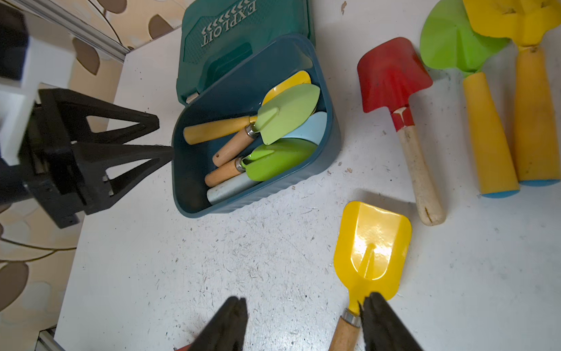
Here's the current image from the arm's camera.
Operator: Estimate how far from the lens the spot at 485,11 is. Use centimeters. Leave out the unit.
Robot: 19.5
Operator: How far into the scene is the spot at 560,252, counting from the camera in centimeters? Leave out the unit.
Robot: 15.6
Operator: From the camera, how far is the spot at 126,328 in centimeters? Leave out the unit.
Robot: 43.5
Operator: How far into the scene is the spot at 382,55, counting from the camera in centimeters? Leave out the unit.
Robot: 24.7
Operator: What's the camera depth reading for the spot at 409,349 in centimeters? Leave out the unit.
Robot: 6.1
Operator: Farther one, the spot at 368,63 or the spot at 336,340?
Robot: spot at 368,63
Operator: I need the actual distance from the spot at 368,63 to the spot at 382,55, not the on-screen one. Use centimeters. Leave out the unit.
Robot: 1.6
